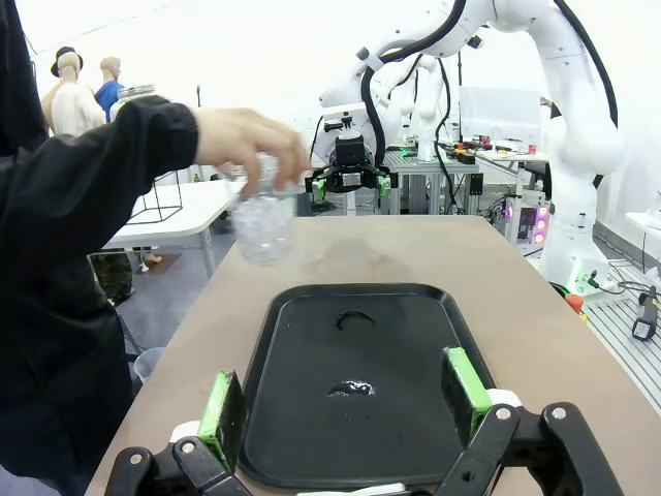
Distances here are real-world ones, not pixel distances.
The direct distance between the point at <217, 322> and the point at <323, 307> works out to 0.16 metres.
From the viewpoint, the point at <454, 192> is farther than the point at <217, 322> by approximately 1.95 metres.
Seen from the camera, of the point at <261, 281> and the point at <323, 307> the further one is the point at <261, 281>.
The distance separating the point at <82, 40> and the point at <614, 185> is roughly 6.11 metres.
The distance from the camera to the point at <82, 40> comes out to 3.48 metres.
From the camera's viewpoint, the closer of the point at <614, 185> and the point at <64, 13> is the point at <614, 185>.
